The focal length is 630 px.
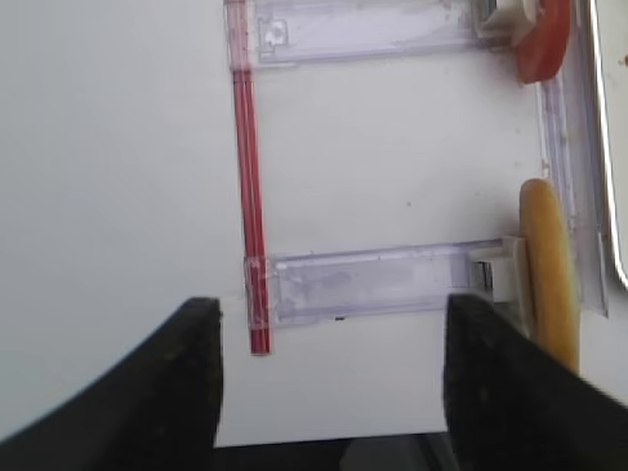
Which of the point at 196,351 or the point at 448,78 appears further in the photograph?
the point at 448,78

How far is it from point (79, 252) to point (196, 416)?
10.56 inches

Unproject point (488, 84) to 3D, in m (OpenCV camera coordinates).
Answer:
(0.095, -0.082, 0.339)

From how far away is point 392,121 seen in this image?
0.341 meters

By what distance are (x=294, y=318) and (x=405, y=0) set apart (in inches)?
7.22

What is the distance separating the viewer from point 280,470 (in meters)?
0.354

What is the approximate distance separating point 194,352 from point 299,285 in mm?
245

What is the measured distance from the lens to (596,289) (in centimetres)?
33.7

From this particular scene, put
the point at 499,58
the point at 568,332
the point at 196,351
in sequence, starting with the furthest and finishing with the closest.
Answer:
the point at 499,58
the point at 568,332
the point at 196,351

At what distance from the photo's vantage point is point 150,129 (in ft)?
1.130

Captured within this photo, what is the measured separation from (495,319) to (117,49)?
0.978 ft

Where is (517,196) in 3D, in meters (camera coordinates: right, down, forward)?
(0.111, -0.021, 0.340)

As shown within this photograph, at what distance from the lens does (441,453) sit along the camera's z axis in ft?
1.156

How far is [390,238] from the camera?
34.3 centimetres

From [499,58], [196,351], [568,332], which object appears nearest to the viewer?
[196,351]

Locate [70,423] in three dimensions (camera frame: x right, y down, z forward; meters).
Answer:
(-0.028, 0.022, 0.077)

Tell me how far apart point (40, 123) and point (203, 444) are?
0.287m

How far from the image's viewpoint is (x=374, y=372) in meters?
0.345

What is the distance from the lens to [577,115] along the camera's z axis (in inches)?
13.29

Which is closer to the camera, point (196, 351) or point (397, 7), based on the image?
point (196, 351)

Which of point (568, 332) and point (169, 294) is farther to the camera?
point (169, 294)

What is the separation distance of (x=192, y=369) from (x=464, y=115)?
274 mm

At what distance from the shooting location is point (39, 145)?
0.346 meters
